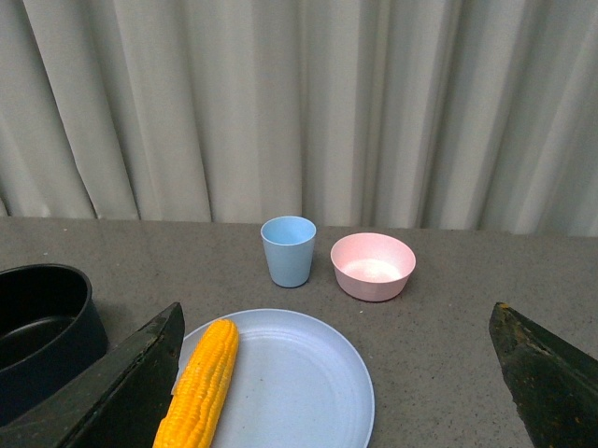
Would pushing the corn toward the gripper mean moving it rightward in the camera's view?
yes
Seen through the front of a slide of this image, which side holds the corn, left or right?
left
